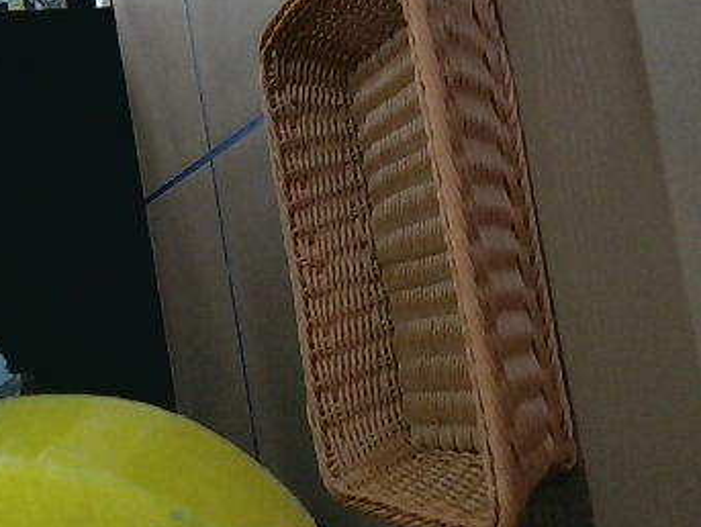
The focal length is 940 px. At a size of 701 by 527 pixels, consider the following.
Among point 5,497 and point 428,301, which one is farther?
point 428,301

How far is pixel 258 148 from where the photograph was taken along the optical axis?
93.3 cm

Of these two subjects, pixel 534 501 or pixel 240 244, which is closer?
pixel 534 501

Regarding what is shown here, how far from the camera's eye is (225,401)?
1183mm

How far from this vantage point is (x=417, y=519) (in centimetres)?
56.4

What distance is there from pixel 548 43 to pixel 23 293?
3.611 feet

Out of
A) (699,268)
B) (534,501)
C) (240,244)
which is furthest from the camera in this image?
(240,244)

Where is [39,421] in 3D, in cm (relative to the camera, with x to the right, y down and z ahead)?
(-4.1, 2.1, 12.2)

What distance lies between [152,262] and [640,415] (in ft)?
3.635

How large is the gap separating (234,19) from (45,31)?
0.632m

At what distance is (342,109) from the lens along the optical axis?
2.277 feet

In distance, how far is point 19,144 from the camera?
1417 millimetres

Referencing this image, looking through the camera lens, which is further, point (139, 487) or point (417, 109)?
point (417, 109)

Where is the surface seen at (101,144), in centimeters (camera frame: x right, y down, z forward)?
(-39.4, -19.0, 146.4)

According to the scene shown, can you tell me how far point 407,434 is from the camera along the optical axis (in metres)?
0.681

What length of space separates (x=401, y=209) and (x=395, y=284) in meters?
0.058

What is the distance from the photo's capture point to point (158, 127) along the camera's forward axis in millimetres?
1302

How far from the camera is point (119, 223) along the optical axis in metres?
1.465

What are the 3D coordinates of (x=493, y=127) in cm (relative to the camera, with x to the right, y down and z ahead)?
(7.6, -7.3, 51.8)

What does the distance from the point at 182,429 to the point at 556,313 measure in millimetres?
410

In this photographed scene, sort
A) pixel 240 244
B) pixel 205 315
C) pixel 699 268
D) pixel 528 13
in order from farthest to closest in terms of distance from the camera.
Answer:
pixel 205 315, pixel 240 244, pixel 528 13, pixel 699 268

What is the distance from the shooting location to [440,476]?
606 mm

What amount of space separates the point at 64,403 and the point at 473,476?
0.470 m
